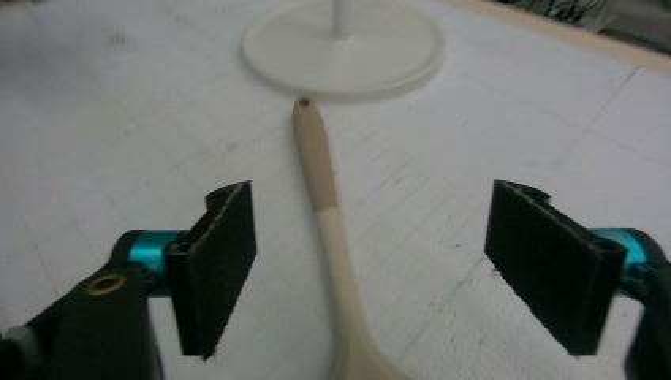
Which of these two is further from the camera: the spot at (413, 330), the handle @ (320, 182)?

The handle @ (320, 182)

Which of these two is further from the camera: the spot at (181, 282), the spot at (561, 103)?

The spot at (561, 103)

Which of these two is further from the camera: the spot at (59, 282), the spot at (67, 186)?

The spot at (67, 186)

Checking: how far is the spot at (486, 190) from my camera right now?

~23.2 cm

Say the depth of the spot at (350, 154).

~25.7 cm

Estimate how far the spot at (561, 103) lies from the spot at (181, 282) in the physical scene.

~33.3 cm

